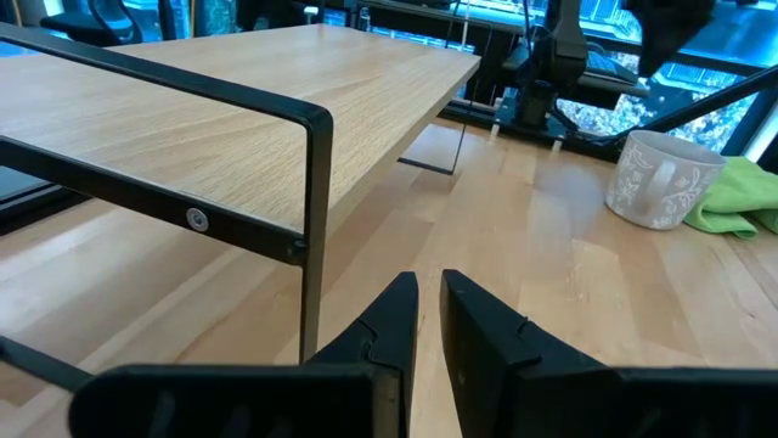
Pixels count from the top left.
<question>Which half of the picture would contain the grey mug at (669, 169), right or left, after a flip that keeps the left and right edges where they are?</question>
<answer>right</answer>
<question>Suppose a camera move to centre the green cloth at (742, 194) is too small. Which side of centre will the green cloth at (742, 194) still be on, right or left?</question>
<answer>right</answer>
